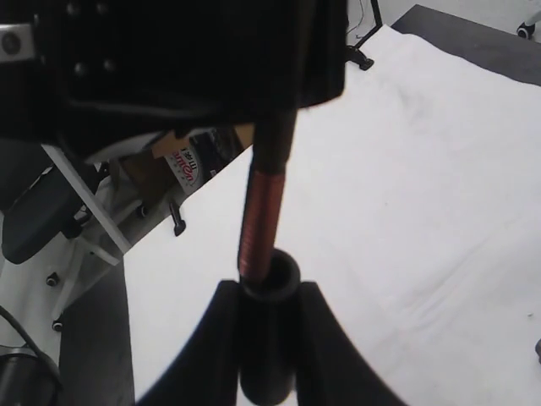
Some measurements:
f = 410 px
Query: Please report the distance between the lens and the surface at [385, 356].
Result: Seen from the camera, the surface at [385, 356] lies at a depth of 312 mm.
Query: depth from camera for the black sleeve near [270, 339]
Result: In this image, the depth of the black sleeve near [270, 339] is roughly 100 mm.
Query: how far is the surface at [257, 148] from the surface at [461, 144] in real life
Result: In the real scene, the surface at [461, 144] and the surface at [257, 148] are separated by 355 mm, point to point.
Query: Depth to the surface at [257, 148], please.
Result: Seen from the camera, the surface at [257, 148] lies at a depth of 85 mm.
